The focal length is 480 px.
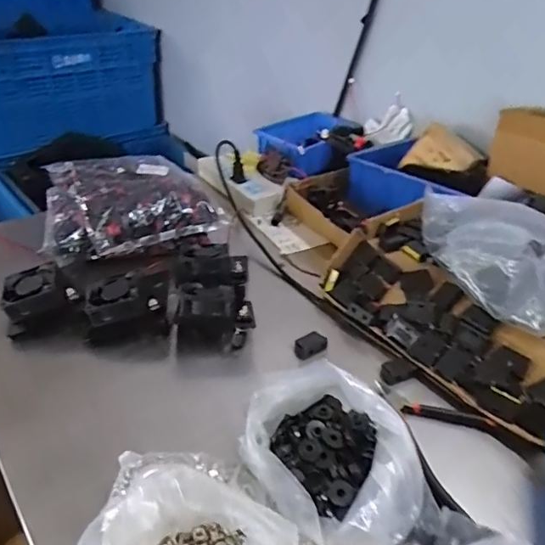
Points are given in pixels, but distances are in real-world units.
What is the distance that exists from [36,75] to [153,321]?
109.6 cm

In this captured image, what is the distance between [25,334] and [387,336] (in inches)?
16.03

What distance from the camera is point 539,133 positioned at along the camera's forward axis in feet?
2.144

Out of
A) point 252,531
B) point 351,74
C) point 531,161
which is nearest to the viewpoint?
point 252,531

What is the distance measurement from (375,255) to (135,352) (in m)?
0.311

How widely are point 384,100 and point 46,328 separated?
831 millimetres

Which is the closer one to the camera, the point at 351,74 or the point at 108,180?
the point at 108,180

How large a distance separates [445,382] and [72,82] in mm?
1325

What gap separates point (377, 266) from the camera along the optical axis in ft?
1.951

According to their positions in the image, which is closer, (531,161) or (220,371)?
(220,371)

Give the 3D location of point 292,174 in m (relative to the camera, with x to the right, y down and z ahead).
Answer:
(0.036, -0.176, 0.858)

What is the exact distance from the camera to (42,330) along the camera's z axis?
1.781 ft

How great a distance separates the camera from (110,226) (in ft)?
2.021

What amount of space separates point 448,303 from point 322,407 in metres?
0.212

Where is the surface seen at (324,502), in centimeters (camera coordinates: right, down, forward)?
(4.0, 17.5, 36.2)

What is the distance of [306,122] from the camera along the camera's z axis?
39.51 inches

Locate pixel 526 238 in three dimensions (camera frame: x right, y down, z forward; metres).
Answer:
(0.257, -0.034, 0.481)

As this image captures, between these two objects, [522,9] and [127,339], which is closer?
[127,339]

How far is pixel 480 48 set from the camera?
40.36 inches

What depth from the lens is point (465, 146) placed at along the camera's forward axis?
76.5 cm

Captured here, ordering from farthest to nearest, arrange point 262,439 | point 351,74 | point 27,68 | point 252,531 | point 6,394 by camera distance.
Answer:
point 27,68
point 351,74
point 6,394
point 262,439
point 252,531

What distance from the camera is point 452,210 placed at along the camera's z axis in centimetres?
52.2

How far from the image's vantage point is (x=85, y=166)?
0.708 m
